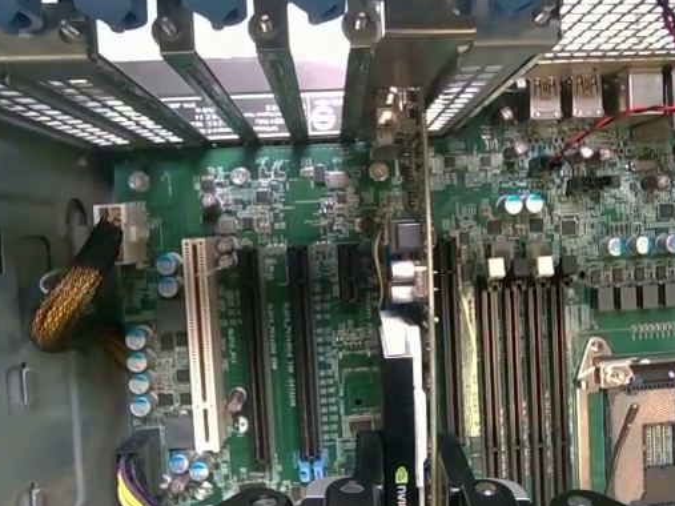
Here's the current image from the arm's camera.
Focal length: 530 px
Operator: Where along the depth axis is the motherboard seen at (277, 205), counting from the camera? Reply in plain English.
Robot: From the lens, the motherboard seen at (277, 205) is about 224mm away.
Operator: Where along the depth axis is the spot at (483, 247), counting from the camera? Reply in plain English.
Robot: From the lens, the spot at (483, 247) is about 226mm away.
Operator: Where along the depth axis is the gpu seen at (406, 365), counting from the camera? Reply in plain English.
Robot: From the lens, the gpu seen at (406, 365) is about 136mm away.
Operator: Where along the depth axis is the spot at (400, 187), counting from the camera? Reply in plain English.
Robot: From the lens, the spot at (400, 187) is about 225mm away.
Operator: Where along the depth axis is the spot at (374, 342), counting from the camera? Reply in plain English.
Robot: From the lens, the spot at (374, 342) is about 226mm away.
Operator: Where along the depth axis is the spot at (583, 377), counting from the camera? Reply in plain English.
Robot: From the lens, the spot at (583, 377) is about 226mm away.
